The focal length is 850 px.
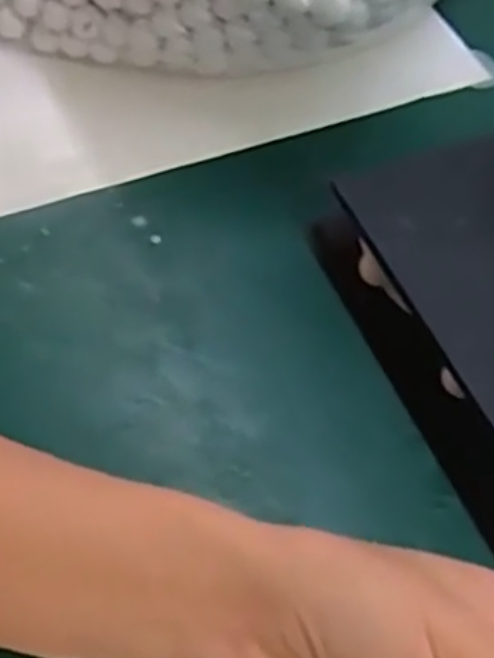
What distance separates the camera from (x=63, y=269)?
0.372 metres

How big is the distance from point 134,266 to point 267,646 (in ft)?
0.626

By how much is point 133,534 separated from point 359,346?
0.555ft

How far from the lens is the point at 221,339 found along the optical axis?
36.9 centimetres

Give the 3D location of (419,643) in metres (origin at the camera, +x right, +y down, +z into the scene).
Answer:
(0.043, 0.080, 0.229)

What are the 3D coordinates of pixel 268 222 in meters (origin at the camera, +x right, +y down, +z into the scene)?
(0.009, -0.052, 0.409)

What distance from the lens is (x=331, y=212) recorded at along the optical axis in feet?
1.349

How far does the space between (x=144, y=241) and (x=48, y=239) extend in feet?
0.146

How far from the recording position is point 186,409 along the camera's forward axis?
349mm

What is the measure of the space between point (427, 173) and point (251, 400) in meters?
0.128

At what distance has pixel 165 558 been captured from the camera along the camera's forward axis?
242 millimetres

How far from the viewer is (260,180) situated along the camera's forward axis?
42.3 centimetres

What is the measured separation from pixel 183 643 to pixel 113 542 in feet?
0.112

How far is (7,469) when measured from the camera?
0.260 meters

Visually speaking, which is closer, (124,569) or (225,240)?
(124,569)

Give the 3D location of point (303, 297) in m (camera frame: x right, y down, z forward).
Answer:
(0.024, -0.015, 0.389)

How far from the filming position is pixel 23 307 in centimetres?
35.7

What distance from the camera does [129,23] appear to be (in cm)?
41.2

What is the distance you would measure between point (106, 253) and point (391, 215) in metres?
0.126
